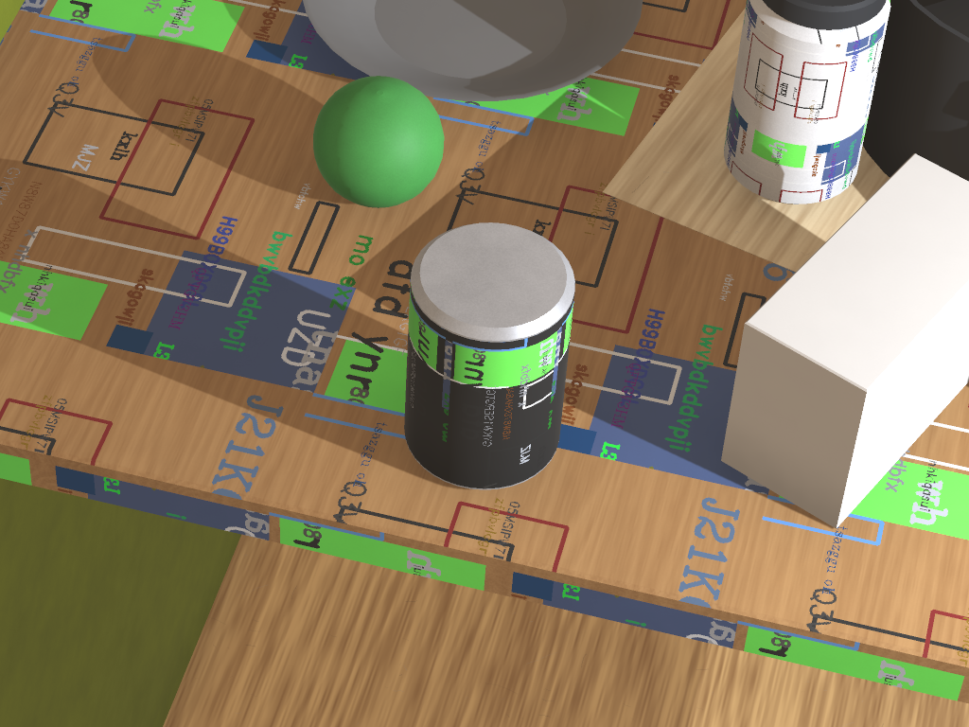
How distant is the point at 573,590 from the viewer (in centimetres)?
127.2

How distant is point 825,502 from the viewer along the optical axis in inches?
50.42

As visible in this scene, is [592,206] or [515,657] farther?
[515,657]

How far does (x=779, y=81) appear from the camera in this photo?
54.02 inches

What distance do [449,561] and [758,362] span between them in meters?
0.171

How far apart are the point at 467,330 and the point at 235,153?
0.900ft

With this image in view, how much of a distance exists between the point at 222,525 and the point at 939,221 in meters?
0.365

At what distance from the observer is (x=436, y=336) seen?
122.6cm

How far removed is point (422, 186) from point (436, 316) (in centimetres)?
18.8

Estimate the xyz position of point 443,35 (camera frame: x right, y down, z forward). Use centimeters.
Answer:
(-2.2, -17.9, 150.7)

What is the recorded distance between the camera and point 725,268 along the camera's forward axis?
4.599ft

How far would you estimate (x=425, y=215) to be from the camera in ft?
4.649

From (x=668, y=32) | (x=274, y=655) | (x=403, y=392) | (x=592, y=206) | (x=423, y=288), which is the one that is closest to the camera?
(x=423, y=288)

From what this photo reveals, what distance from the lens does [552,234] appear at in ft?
4.633

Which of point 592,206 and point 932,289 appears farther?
point 592,206

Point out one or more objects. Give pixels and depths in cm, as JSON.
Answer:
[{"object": "ball", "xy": [378, 141], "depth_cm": 137.0}]

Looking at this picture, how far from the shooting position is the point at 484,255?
4.082ft

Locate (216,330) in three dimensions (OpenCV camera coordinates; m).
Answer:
(-0.132, -0.016, 1.355)
